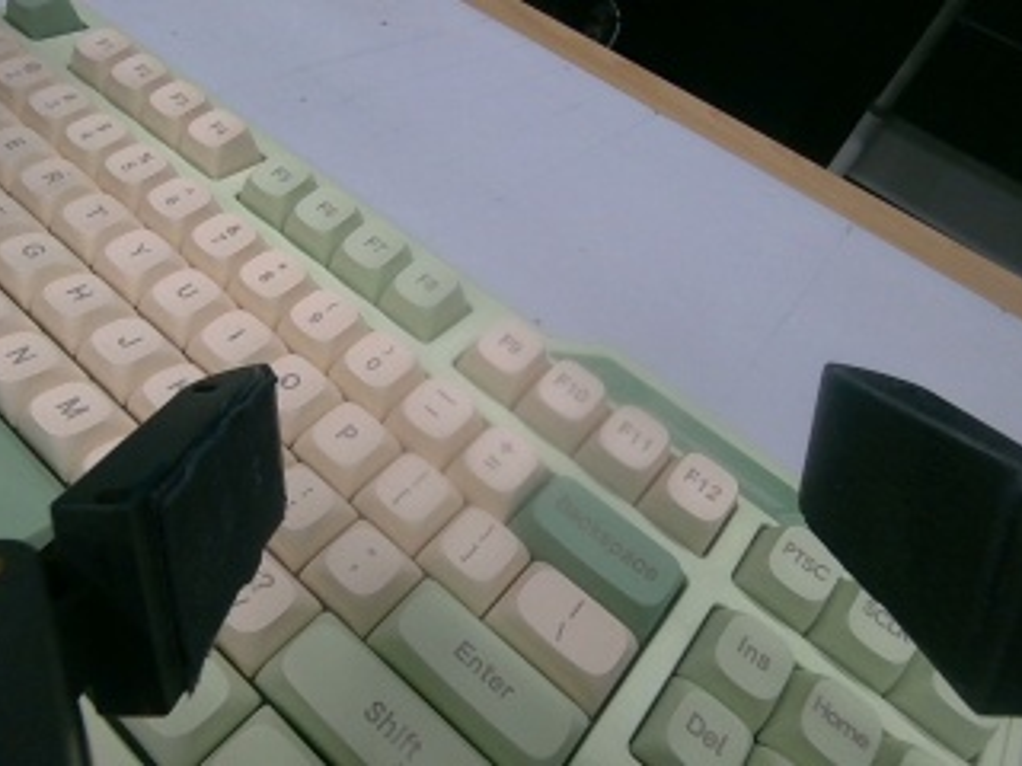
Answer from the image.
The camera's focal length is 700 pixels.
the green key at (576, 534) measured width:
1.8 centimeters.
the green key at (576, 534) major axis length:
3.4 centimeters.
